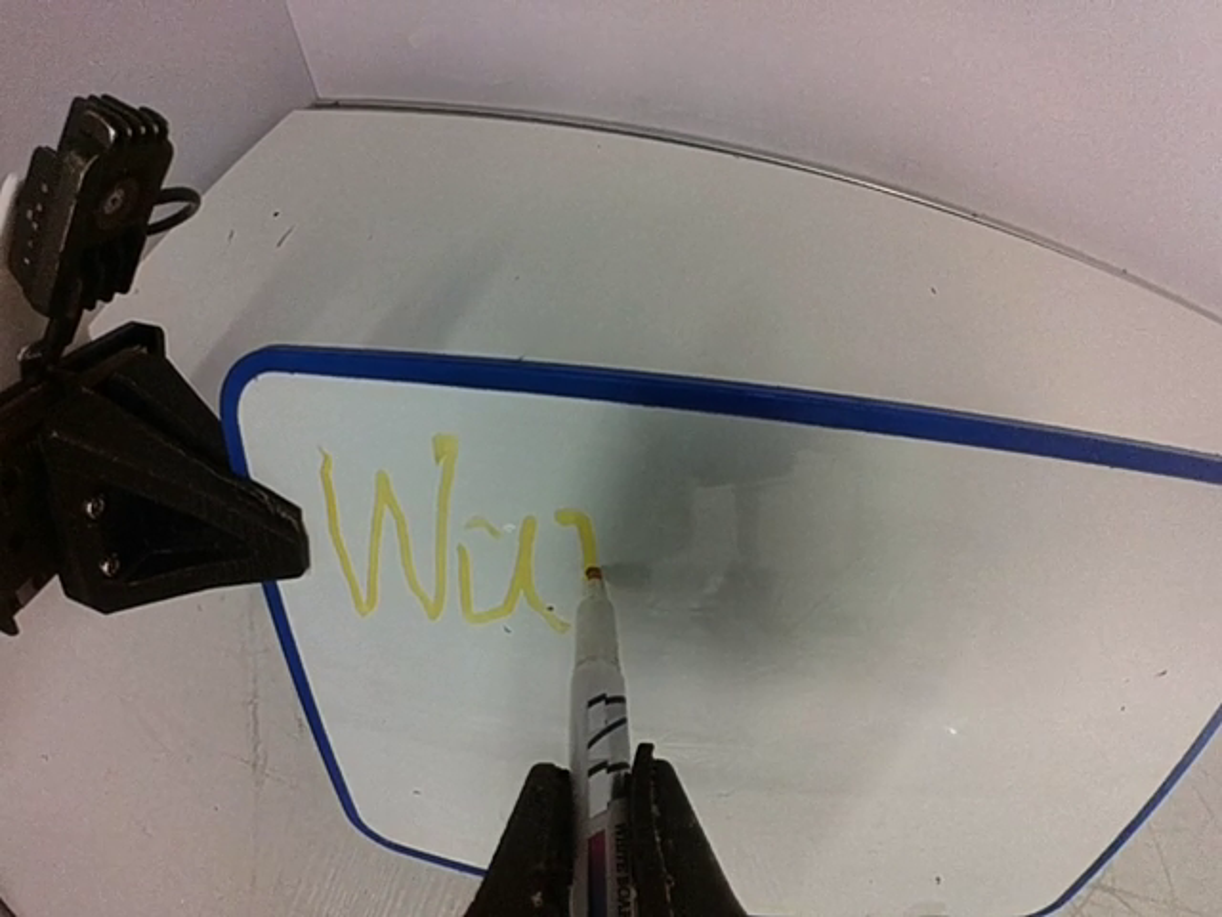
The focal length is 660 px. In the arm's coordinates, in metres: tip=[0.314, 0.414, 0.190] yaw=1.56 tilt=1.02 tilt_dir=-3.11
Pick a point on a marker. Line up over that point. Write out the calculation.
Marker: pixel (600, 749)
Where the gripper would land: (634, 813)
Offset right in the picture ≈ -0.001 m
Offset up in the picture ≈ 0.006 m
Picture right, in the arm's axes = (cos(yaw), sin(yaw)) = (cos(1.56), sin(1.56)) = (0.011, 1.000)
Picture up, in the arm's axes = (-sin(yaw), cos(yaw)) = (-1.000, 0.011)
Move = offset right × picture right + offset up × picture up = -0.001 × (0.011, 1.000) + 0.006 × (-1.000, 0.011) = (-0.006, -0.001) m
Goal = tip + move = (0.314, 0.414) + (-0.006, -0.001) = (0.308, 0.413) m
Length of the move = √((-0.006)² + (-0.001)²) = 0.006 m
Lined up before moving (within 0.02 m)? 0.006 < 0.02, so yes
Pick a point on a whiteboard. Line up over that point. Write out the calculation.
Whiteboard: pixel (919, 639)
Where the gripper would land: (634, 813)
Offset right in the picture ≈ 0.072 m
Offset up in the picture ≈ 0.031 m
Picture right, in the arm's axes = (cos(yaw), sin(yaw)) = (cos(1.56), sin(1.56)) = (0.011, 1.000)
Picture up, in the arm's axes = (-sin(yaw), cos(yaw)) = (-1.000, 0.011)
Move = offset right × picture right + offset up × picture up = 0.072 × (0.011, 1.000) + 0.031 × (-1.000, 0.011) = (-0.030, 0.072) m
Goal = tip + move = (0.314, 0.414) + (-0.030, 0.072) = (0.284, 0.486) m
Length of the move = √((-0.030)² + 0.072²) = 0.078 m
Lined up before moving (within 0.02 m)? 0.078 ≥ 0.02, so no
